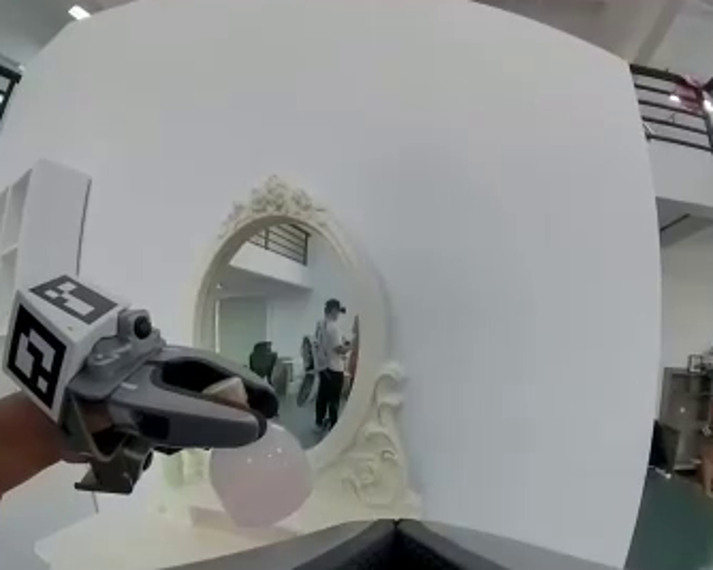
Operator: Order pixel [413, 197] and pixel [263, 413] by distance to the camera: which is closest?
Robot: That would be pixel [263, 413].
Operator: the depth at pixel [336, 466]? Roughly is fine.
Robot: Looks like 64 cm.
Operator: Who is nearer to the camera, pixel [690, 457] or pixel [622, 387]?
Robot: The closer one is pixel [622, 387].
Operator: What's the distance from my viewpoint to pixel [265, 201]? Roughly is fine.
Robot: I'd say 79 cm.
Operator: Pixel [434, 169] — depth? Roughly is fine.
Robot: Close to 72 cm.
